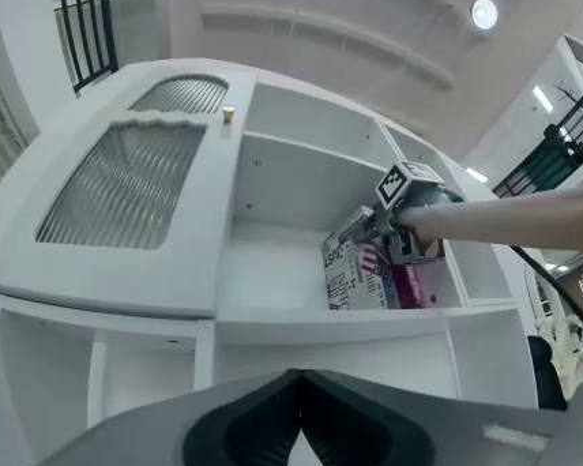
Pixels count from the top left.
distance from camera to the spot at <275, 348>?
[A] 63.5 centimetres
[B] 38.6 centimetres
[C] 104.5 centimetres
B
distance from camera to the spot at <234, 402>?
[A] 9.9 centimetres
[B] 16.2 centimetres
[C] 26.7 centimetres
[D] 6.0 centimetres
D
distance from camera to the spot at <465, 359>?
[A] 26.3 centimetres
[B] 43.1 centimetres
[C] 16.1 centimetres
B
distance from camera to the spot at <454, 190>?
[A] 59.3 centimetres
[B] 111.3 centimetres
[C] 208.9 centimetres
A
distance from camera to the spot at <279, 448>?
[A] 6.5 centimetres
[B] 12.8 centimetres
A
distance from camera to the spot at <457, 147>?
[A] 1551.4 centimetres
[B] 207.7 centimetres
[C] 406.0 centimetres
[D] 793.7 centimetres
C
